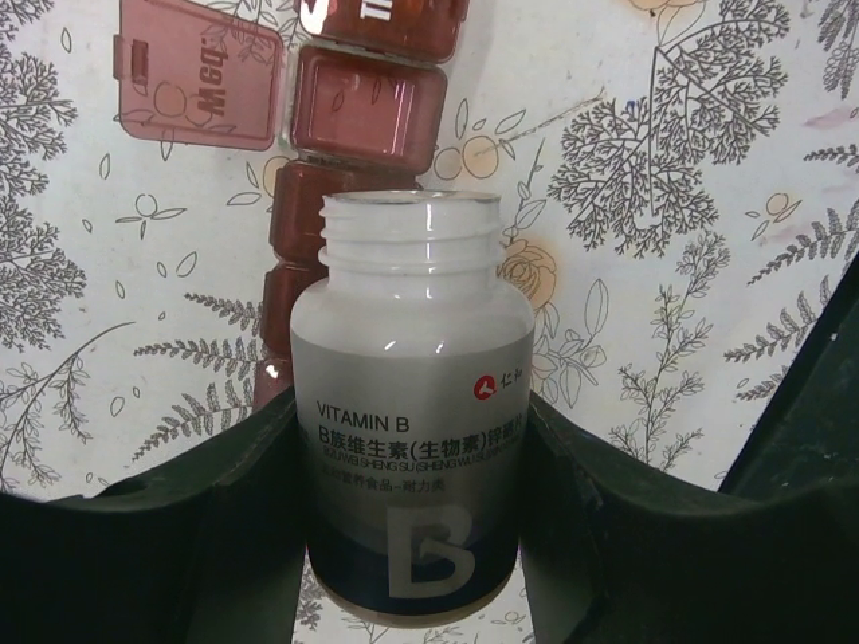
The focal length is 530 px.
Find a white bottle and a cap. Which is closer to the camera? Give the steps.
White bottle: at (412, 338), depth ≈ 8.8 cm
Cap: at (197, 70), depth ≈ 11.0 cm
Compare the depths: 8.8 < 11.0
Closer to the camera: white bottle
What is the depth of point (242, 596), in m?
0.082
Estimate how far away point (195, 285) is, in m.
0.168
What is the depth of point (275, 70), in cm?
12.5
